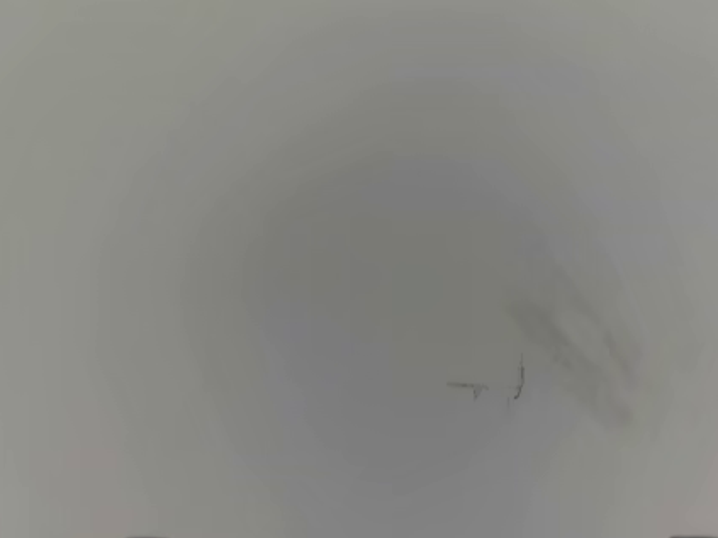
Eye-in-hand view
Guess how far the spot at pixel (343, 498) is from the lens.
14.6 in
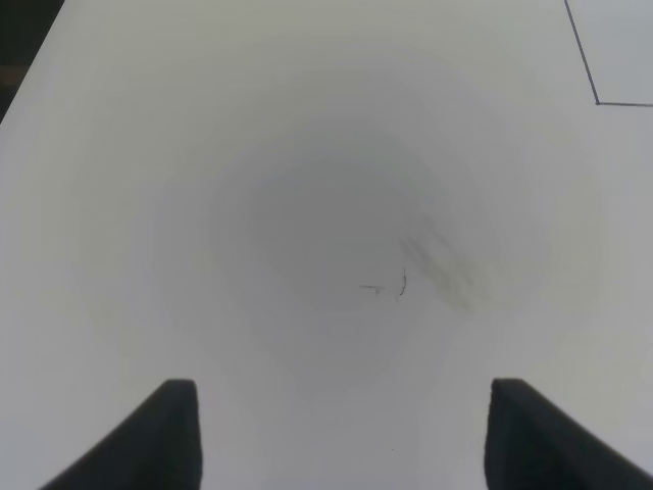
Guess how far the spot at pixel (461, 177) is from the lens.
17.6 in
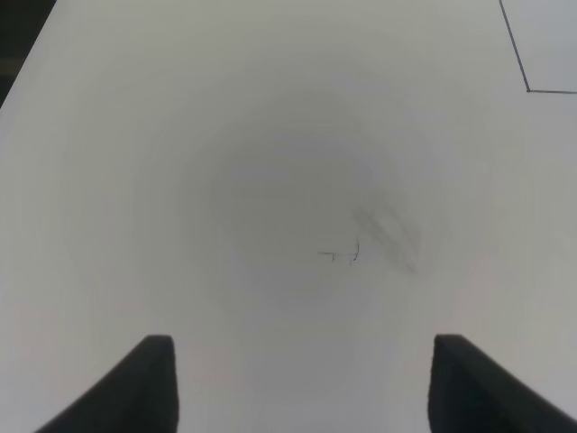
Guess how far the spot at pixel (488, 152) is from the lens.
17.5 in
